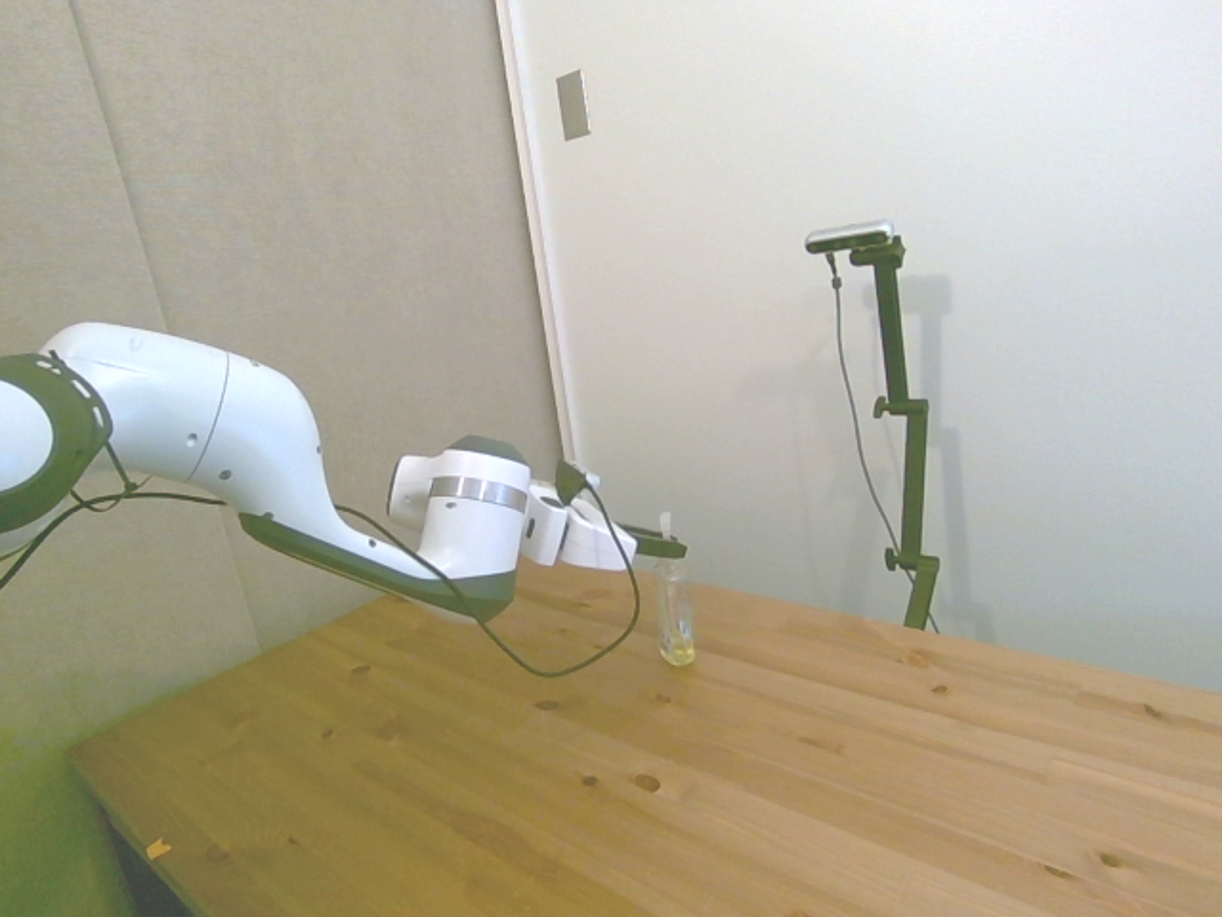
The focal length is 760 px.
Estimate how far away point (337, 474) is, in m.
0.586
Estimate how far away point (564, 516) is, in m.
0.790
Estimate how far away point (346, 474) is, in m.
0.594
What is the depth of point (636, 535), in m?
0.882
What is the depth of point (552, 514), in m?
0.789
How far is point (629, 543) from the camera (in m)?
0.803
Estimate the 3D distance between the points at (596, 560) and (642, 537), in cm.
10.6
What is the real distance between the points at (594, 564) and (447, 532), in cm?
16.8
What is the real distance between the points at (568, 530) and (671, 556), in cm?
16.9
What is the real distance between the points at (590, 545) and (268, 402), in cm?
36.3
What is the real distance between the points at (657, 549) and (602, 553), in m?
0.124
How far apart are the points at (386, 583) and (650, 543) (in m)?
0.342
